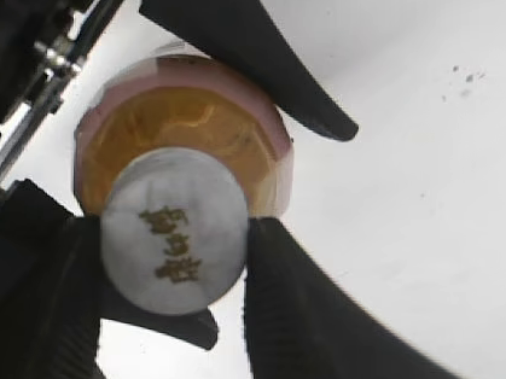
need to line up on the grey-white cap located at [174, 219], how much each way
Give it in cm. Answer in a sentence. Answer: Go 0.0 centimetres to the left and 1.4 centimetres up.
